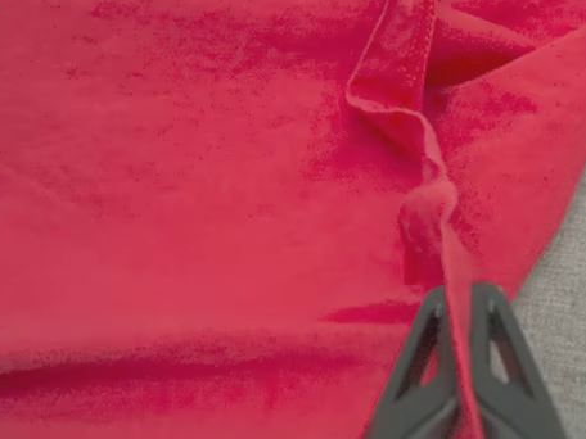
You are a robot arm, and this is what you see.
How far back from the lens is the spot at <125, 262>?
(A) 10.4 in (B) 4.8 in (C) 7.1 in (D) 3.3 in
C
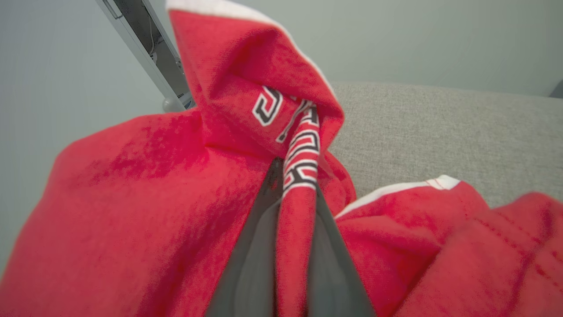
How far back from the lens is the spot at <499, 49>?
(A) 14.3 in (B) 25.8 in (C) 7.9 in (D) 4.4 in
A
